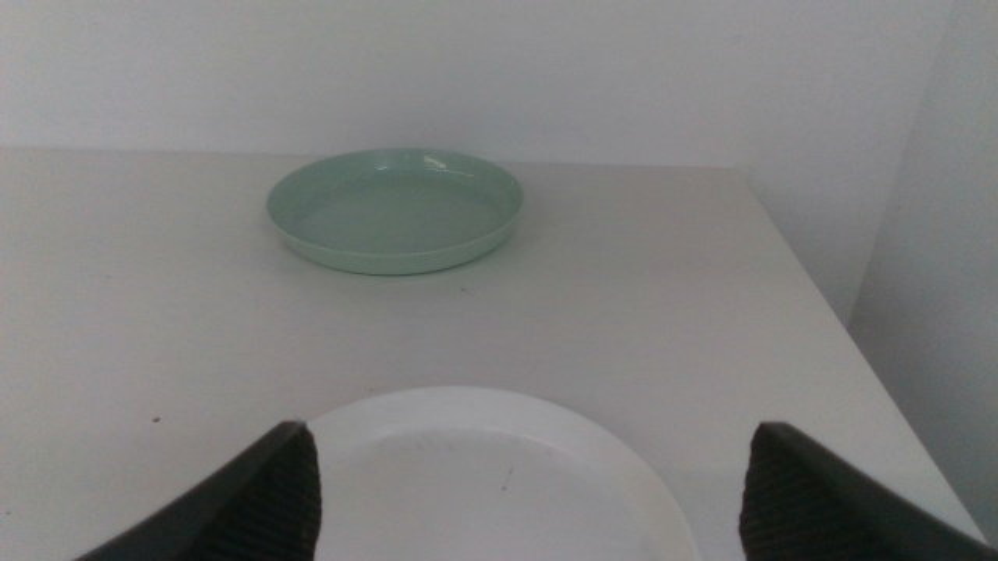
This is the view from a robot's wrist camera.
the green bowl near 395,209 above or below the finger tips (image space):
above
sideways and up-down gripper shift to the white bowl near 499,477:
left: 0.3 inches and down: 4.9 inches
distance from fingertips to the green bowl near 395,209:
17.6 inches
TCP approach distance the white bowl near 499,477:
6.6 inches
